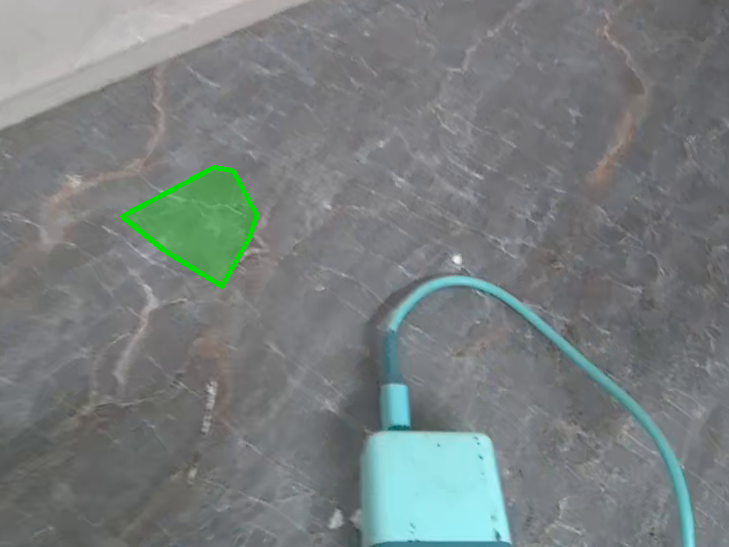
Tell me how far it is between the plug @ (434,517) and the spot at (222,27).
Around 247 mm
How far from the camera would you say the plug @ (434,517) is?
Around 186 mm
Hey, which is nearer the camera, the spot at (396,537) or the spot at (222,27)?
The spot at (396,537)
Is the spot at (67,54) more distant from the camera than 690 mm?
Nope
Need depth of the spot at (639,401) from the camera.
Around 246 mm
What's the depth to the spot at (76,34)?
Around 303 mm
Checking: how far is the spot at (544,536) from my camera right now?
Around 215 mm
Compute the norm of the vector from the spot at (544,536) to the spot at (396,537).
Around 61 mm
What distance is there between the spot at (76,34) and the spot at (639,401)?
Around 291 mm
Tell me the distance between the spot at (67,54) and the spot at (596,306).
Around 264 mm
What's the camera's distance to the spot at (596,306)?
Around 266 mm
